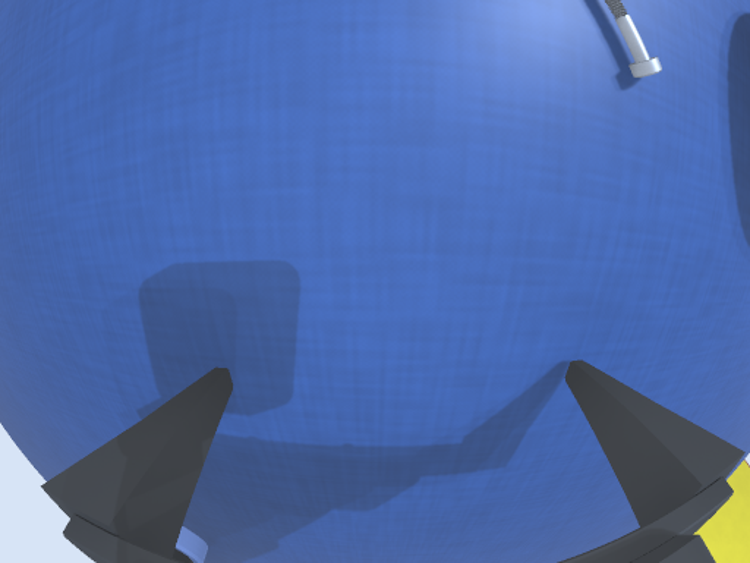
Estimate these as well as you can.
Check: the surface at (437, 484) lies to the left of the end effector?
no
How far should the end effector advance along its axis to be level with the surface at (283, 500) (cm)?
The gripper's remaining advance to be level with the surface at (283, 500) is 1.1cm.
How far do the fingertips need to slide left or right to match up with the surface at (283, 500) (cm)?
To line the gripper up with the surface at (283, 500), it needs to move 5.5cm left.
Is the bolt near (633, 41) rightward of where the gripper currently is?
yes
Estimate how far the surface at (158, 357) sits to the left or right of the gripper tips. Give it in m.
The left/right displacement of the surface at (158, 357) relative to the tool tip is 0.087m left.
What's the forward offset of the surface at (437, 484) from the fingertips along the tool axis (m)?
In the gripper's forward direction, the gap from the tips to the surface at (437, 484) measures 0.007m.
